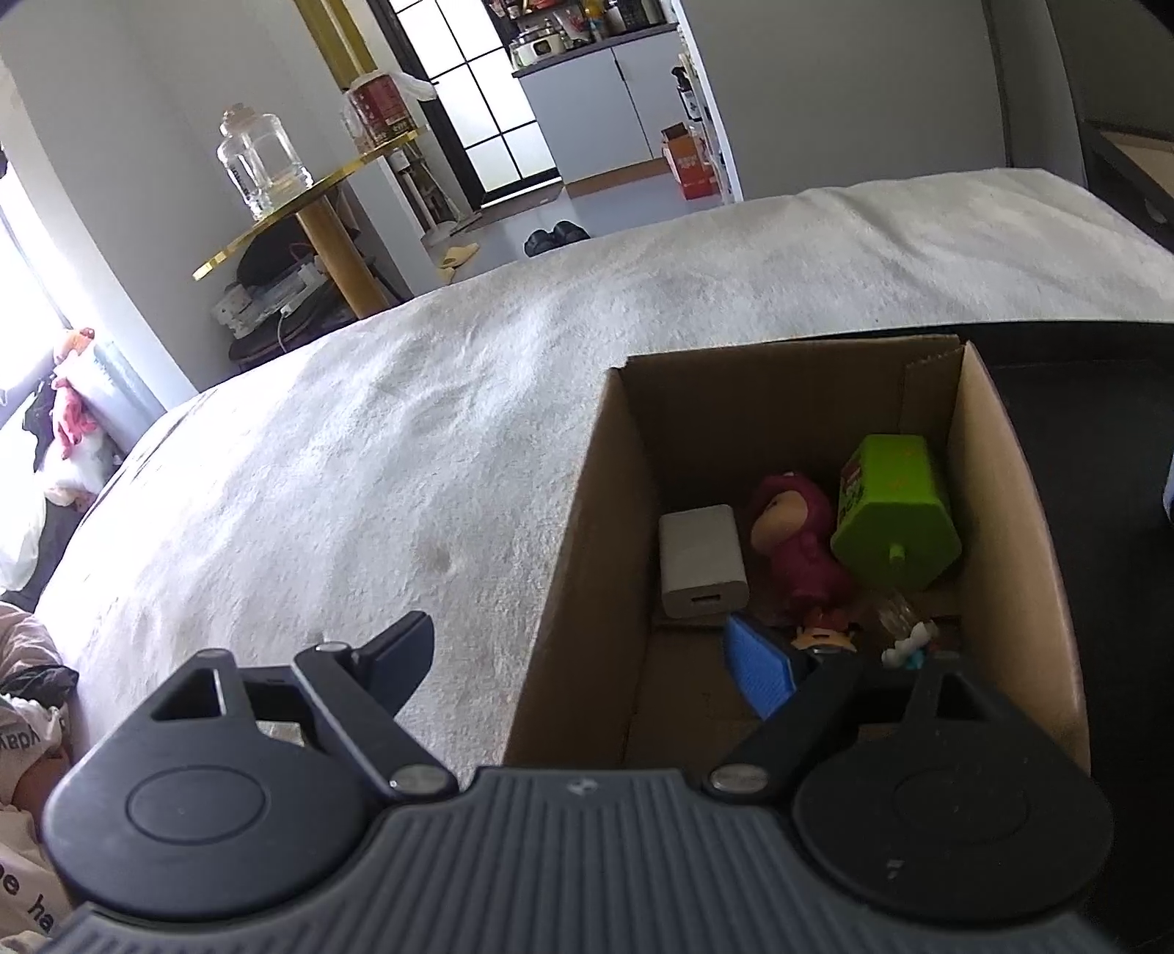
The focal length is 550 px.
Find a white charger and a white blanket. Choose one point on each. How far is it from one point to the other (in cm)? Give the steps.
White charger: pixel (703, 571), depth ≈ 21.7 cm
White blanket: pixel (393, 468), depth ≈ 42.8 cm
Offset across the image ≈ 20.7 cm
Depth offset = 42.8 − 21.7 = 21.1 cm
Total distance = √(offset across the image² + depth offset²) = √(20.7² + 21.1²) = 29.6 cm
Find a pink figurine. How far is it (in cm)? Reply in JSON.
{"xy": [792, 514], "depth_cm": 20.9}
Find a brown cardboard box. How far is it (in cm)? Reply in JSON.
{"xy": [690, 428], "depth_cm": 23.1}
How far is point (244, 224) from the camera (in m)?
1.46
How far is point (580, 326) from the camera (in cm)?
50.4
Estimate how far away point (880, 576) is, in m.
0.19
